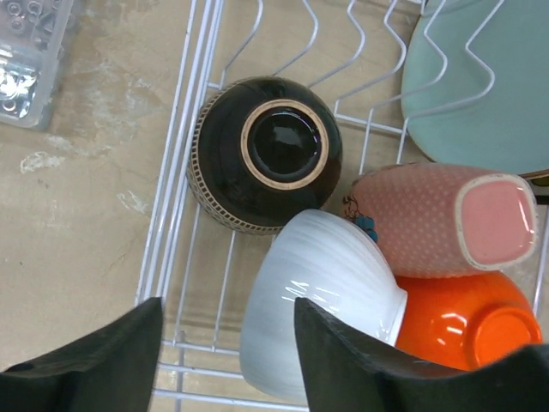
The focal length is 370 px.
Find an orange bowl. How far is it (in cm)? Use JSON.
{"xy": [470, 321], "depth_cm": 24.3}
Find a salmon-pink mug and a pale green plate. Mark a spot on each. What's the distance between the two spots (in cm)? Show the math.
Salmon-pink mug: pixel (447, 215), depth ≈ 18.9 cm
Pale green plate: pixel (515, 133), depth ≈ 22.5 cm
Gap across the image ≈ 8.0 cm
Depth gap = 22.5 − 18.9 = 3.6 cm
Total distance = √(gap across the image² + depth gap²) = √(8.0² + 3.6²) = 8.8 cm
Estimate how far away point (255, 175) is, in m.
0.22
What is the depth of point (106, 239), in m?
0.29
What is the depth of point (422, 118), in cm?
29.0
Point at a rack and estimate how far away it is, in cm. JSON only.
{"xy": [195, 249], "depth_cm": 29.6}
